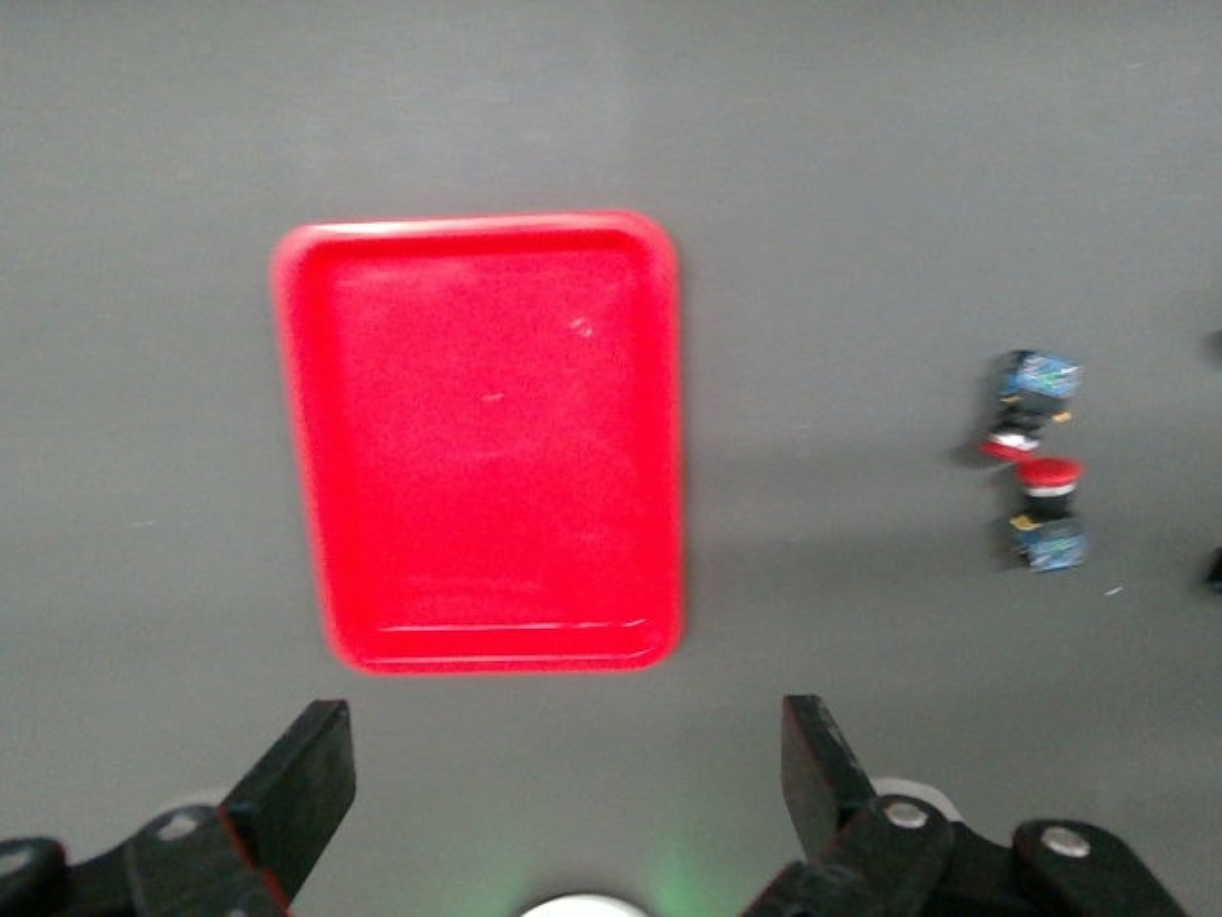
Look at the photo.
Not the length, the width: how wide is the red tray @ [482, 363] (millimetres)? Approx. 276 millimetres.
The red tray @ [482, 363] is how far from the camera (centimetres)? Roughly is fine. Approx. 54 centimetres.
